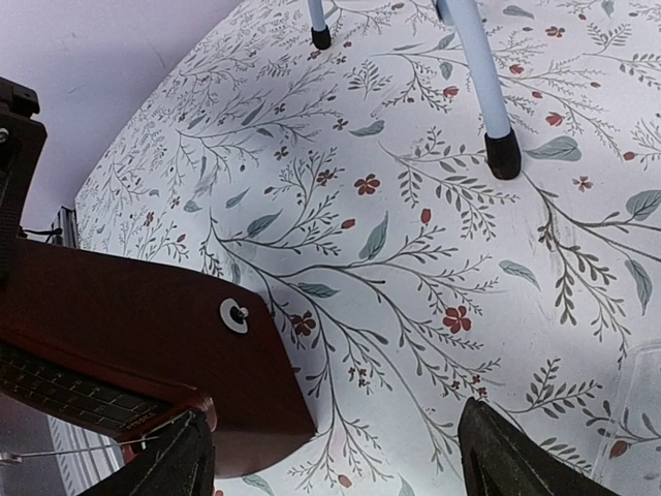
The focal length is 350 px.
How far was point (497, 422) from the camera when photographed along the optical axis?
76mm

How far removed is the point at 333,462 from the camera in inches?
6.25

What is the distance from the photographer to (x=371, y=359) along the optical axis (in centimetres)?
17.5

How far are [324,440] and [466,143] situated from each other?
0.628ft

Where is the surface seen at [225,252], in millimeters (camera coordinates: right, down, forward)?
(-81, 5, 263)

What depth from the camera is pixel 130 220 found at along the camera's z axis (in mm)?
373

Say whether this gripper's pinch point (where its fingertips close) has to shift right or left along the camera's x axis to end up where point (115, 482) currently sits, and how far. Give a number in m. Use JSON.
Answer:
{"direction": "left", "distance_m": 0.047}

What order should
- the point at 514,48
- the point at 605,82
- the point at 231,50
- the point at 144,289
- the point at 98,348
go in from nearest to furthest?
the point at 98,348, the point at 144,289, the point at 605,82, the point at 514,48, the point at 231,50

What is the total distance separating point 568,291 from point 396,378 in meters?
0.095

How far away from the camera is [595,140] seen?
0.524 ft

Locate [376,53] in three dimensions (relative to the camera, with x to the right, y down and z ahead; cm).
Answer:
(4.1, -17.4, 28.5)

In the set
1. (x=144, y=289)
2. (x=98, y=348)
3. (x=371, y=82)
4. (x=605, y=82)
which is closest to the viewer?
(x=98, y=348)

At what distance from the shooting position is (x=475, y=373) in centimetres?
14.7

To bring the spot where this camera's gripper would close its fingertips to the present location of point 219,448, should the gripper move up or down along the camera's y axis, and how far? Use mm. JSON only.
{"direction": "down", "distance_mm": 42}

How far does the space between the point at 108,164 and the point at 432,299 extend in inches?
22.86

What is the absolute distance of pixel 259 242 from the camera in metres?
0.249

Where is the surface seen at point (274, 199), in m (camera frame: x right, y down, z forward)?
(-0.043, -0.035, 0.261)

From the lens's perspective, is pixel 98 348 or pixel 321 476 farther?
pixel 321 476

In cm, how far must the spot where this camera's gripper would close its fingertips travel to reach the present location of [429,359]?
8.2

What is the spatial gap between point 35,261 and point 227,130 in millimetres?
276

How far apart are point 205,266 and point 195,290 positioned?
0.105 m

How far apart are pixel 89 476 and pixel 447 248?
1.239 ft

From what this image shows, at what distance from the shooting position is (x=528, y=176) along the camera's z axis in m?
0.174

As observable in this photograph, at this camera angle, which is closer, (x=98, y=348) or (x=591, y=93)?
(x=98, y=348)

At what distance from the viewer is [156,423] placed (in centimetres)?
12.9

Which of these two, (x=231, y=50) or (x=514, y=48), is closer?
(x=514, y=48)

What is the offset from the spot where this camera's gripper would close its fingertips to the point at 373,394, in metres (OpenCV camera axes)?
(0.020, 0.022, 0.073)
